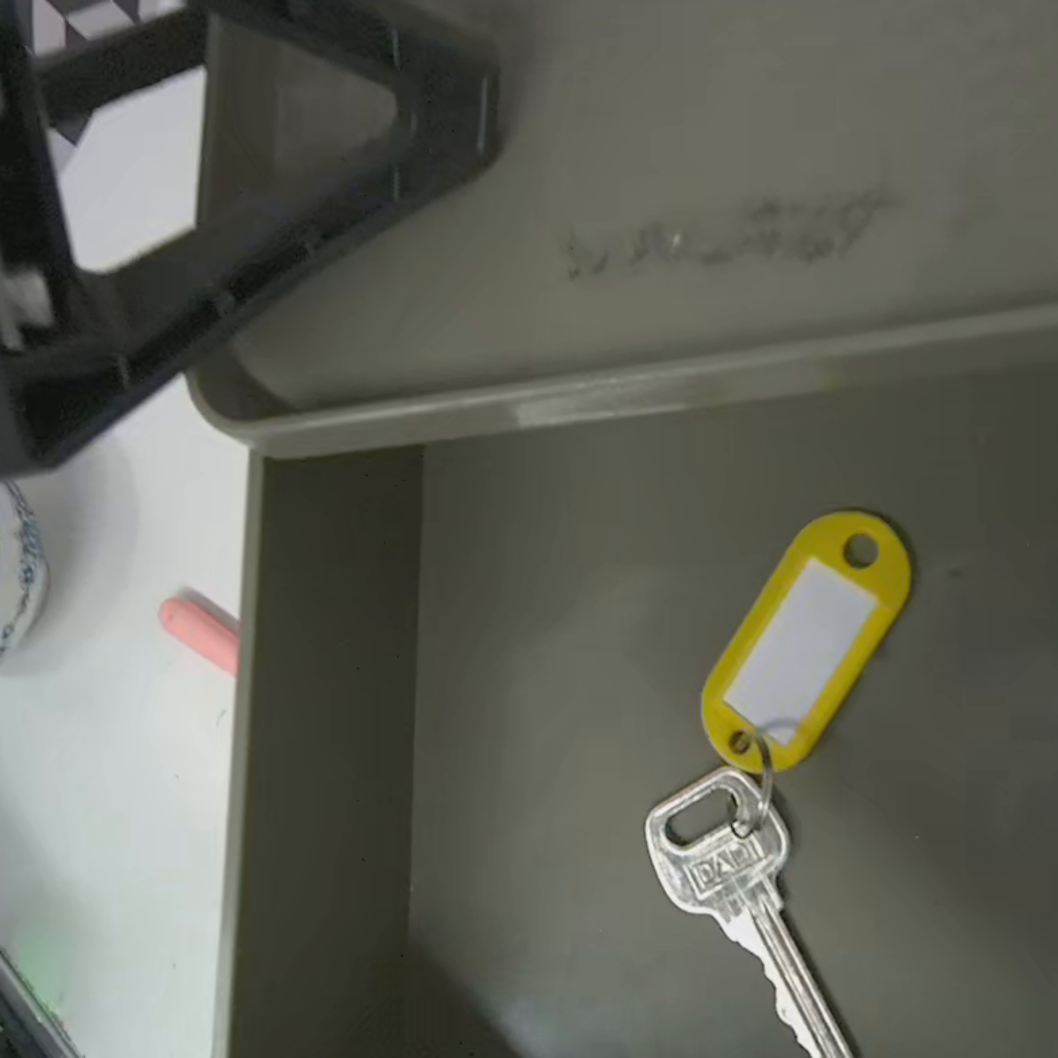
Q1. If you stood in front of the camera looking at it, would the yellow-tagged key at (820, 618) be on your right? Format: JSON
A1. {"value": "no"}

Q2. Does the yellow-tagged key at (820, 618) fall inside the left half of the frame? Format: JSON
A2. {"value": "no"}

